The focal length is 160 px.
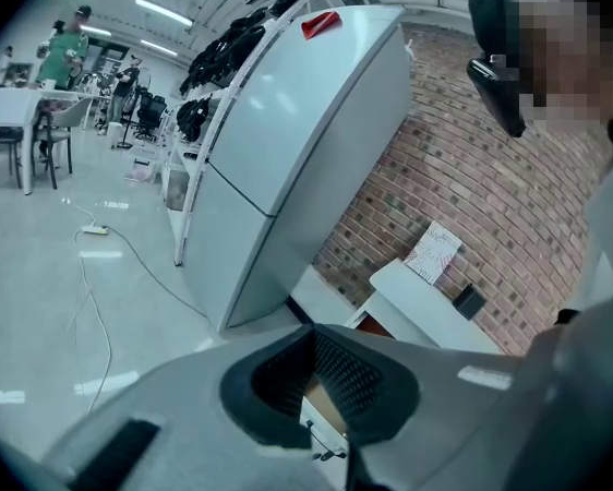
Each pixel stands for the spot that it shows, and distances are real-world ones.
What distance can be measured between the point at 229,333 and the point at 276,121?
0.980m

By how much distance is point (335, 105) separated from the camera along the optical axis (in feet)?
1.182

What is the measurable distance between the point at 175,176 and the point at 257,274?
1.112m

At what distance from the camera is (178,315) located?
69.5cm

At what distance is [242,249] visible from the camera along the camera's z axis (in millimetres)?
535

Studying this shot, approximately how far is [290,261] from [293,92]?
68.2 centimetres

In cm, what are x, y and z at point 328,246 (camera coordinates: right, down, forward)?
(14.3, 0.3, 104.6)

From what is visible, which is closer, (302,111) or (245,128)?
(302,111)

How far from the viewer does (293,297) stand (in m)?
1.152

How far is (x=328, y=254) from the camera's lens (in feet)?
3.434

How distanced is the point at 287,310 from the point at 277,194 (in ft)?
2.971

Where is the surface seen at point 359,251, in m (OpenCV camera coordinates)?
(0.309, 0.035, 0.935)

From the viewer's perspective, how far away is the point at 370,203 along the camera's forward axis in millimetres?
891

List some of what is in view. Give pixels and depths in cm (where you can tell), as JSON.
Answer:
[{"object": "tall grey refrigerator", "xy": [280, 154], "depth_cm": 43.4}, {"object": "floor cable", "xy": [88, 289]}]

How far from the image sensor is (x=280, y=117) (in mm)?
429

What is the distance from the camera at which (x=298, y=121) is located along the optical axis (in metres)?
0.399

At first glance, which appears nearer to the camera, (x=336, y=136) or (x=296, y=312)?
(x=336, y=136)

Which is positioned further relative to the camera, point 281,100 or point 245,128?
point 245,128
